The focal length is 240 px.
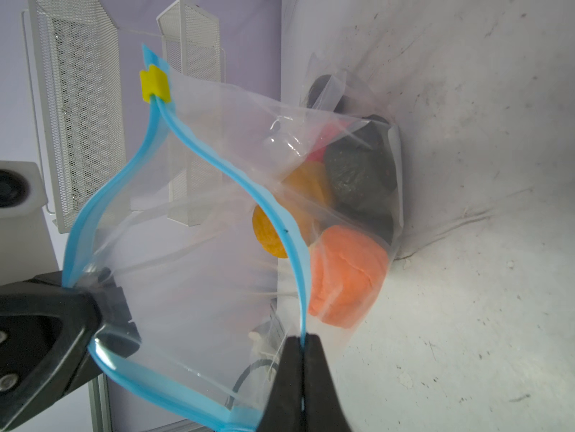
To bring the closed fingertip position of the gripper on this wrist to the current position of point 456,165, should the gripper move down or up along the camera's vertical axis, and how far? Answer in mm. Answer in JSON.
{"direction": "up", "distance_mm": 79}

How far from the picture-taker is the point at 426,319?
0.184 metres

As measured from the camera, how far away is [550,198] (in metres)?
0.110

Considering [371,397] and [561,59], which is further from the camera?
[371,397]

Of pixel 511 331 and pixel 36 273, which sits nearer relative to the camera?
pixel 511 331

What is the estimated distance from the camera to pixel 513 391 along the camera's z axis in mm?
129

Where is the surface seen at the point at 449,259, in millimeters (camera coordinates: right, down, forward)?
(113, 28, 162)

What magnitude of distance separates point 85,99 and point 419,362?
0.609 metres

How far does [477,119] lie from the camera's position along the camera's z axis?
0.460ft

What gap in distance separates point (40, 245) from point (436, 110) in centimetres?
28.7

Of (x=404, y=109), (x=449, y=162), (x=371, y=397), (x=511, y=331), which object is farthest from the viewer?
(x=371, y=397)

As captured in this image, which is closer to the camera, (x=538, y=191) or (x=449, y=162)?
(x=538, y=191)

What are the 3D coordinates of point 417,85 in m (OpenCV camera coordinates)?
(0.102, -0.096, 0.181)

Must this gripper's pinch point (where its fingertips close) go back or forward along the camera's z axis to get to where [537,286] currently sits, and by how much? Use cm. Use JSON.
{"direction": "forward", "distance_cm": 2.1}

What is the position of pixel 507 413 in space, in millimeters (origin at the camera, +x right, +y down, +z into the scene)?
(125, 104, 133)

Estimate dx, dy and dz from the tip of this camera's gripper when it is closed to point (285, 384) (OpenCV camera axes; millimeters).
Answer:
(-5, -4, -26)

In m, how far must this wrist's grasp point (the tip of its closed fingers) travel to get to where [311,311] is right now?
0.028

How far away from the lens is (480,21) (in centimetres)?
13.6

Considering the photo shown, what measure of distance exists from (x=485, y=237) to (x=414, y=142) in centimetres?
8.4

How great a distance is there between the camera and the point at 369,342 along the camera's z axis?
0.831 ft

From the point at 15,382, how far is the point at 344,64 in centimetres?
35.2

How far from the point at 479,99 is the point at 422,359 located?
17.9cm

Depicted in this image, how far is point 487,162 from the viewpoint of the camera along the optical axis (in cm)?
13.6

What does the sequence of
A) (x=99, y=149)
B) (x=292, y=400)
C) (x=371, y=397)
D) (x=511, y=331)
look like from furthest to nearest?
(x=99, y=149) → (x=371, y=397) → (x=511, y=331) → (x=292, y=400)

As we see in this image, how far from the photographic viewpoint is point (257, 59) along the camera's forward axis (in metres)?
0.546

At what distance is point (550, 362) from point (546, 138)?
0.103 m

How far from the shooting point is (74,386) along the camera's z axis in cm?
14.8
